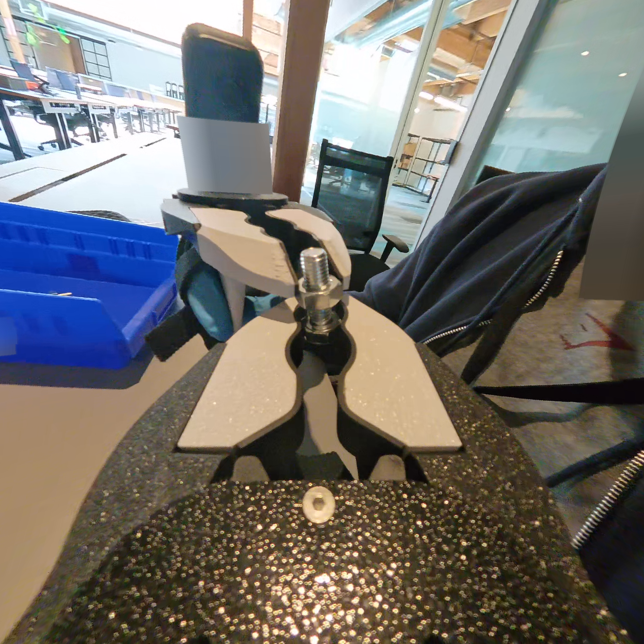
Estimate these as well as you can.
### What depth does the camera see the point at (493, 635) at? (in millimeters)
About 36 mm

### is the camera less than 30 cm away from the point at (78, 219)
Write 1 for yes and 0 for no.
0

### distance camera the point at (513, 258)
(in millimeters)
About 250 mm

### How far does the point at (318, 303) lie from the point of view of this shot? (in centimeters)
About 10.0 cm

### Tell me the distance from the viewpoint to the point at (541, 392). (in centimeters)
About 19.9 cm

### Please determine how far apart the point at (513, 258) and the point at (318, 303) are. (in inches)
About 9.4 in

